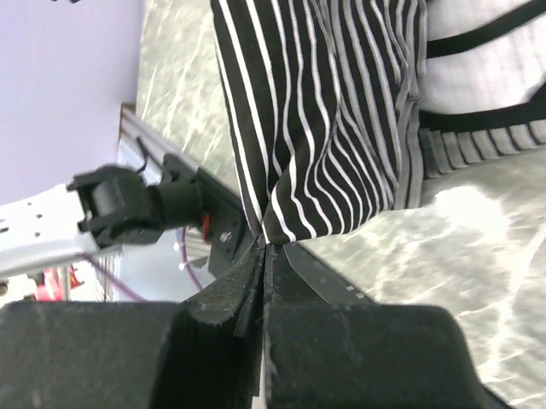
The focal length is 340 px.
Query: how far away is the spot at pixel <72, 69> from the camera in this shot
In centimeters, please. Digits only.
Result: 54.6
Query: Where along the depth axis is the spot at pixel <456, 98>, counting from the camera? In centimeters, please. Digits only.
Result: 22.1
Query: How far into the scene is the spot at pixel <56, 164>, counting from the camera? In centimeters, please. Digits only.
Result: 60.3
